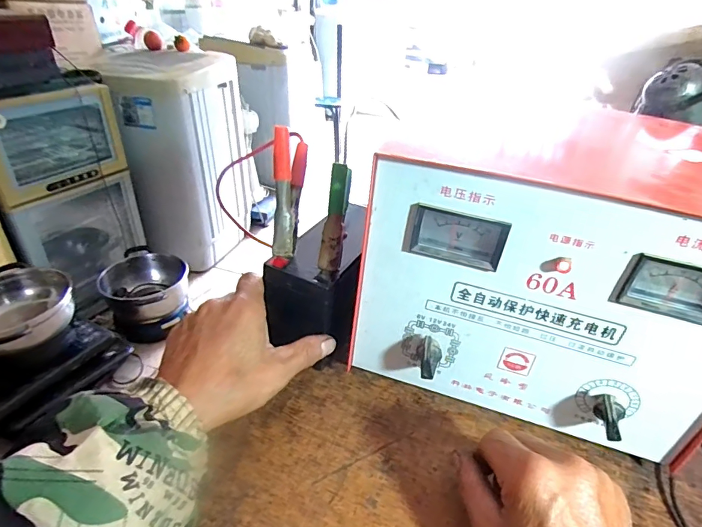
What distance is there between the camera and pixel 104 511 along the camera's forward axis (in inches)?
8.64

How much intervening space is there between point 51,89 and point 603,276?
1311 millimetres

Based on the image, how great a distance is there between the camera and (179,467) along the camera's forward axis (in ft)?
0.820

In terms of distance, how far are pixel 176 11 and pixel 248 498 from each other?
98.63 inches

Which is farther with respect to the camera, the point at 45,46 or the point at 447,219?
the point at 45,46

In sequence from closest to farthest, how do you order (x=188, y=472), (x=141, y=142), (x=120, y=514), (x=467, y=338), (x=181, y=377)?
(x=120, y=514), (x=188, y=472), (x=181, y=377), (x=467, y=338), (x=141, y=142)

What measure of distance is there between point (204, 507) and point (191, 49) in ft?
5.889

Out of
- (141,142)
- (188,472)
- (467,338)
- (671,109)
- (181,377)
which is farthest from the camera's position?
(141,142)

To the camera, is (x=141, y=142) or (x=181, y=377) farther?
(x=141, y=142)

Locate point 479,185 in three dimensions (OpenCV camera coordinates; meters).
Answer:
(0.079, -0.048, 0.269)

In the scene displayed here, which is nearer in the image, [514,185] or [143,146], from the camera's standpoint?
[514,185]

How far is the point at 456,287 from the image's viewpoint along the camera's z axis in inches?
12.35

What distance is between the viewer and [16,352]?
1.036 meters

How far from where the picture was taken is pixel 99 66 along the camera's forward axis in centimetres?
132.1

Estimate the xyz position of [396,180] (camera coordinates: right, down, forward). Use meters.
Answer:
(0.030, -0.053, 0.281)

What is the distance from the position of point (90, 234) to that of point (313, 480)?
4.434ft

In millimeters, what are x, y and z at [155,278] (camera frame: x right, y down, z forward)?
(-664, 50, 1478)

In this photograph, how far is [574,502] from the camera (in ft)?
0.779

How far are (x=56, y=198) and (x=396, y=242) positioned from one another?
47.71 inches

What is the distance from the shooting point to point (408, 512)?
303 millimetres

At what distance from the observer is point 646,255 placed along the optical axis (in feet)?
0.844

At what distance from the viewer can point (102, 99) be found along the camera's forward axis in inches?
49.29

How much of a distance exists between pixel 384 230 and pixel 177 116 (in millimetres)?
1369
